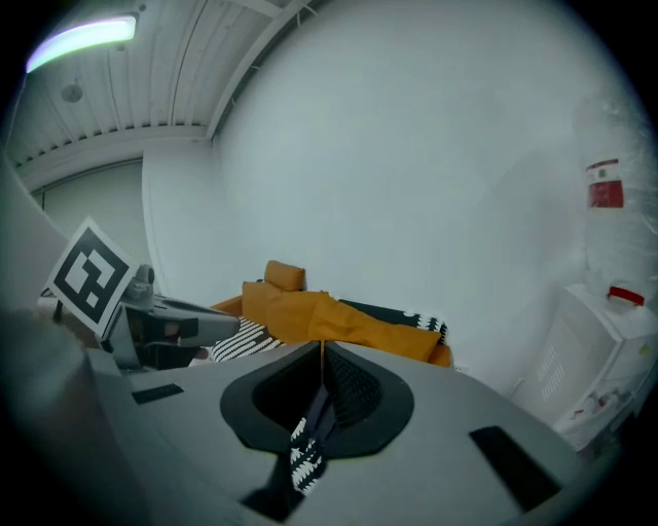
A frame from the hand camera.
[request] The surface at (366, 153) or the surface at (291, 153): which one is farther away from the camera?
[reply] That's the surface at (291, 153).
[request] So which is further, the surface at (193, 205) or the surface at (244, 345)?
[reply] The surface at (193, 205) is farther.
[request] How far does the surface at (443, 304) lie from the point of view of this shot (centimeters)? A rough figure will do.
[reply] 51cm from the camera.
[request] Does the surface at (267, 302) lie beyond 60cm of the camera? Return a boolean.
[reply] True
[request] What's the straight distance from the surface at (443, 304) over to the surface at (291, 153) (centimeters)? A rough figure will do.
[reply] About 112cm.
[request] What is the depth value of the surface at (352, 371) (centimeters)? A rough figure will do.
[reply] Depth: 8cm.
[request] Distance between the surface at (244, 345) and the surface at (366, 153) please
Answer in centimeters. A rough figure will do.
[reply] Roughly 130cm.
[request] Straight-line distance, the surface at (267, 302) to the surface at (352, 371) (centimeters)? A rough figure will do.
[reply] Close to 100cm.
